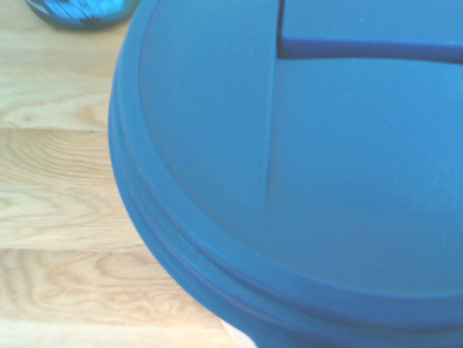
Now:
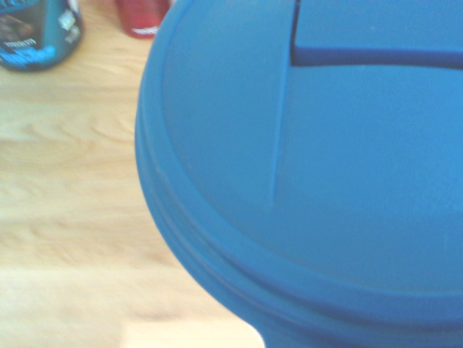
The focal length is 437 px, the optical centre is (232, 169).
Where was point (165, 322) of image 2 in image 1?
out of view
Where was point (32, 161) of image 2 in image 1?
[92, 159]
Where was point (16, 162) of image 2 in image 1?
[69, 161]
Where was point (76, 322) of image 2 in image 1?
out of view
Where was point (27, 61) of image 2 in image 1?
[84, 14]
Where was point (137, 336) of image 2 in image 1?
out of view
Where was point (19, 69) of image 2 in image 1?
[72, 26]
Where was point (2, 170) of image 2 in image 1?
[50, 171]
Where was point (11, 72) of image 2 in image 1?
[58, 30]
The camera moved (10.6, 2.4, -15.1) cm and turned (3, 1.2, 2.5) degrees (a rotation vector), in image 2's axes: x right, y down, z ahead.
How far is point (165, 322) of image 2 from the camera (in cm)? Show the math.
Same point in image 1: out of view, so can't triangulate
Depth ≈ 40.1 cm
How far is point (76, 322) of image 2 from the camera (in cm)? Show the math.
Same point in image 1: out of view, so can't triangulate
Depth ≈ 40.1 cm
